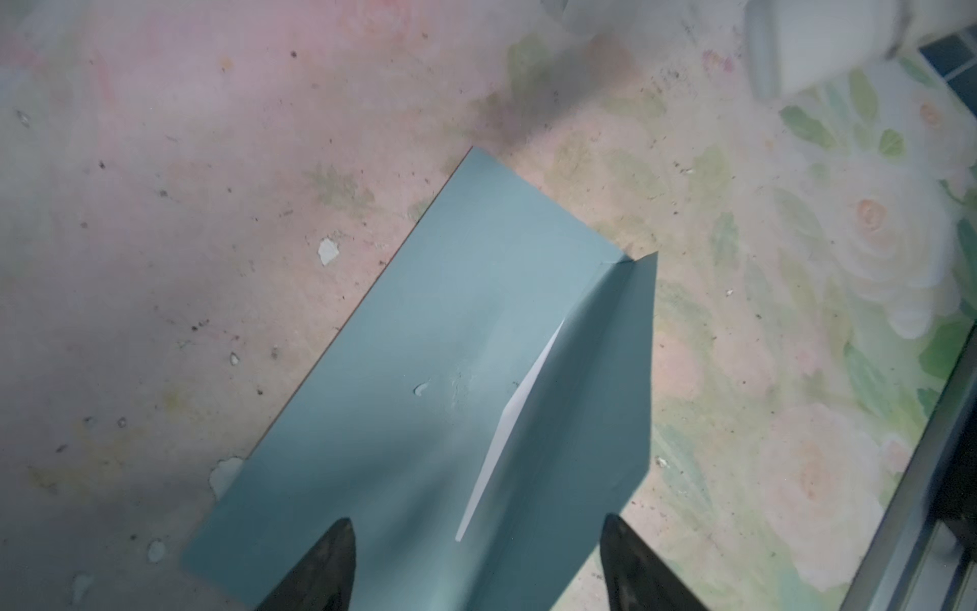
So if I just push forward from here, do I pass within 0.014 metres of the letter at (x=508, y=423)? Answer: no
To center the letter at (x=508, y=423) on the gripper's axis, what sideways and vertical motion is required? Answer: 0.02 metres to the right, 0.02 metres down
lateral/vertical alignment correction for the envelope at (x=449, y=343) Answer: 0.01 metres to the left, 0.01 metres up
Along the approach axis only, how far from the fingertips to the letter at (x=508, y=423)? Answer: ~0.07 metres
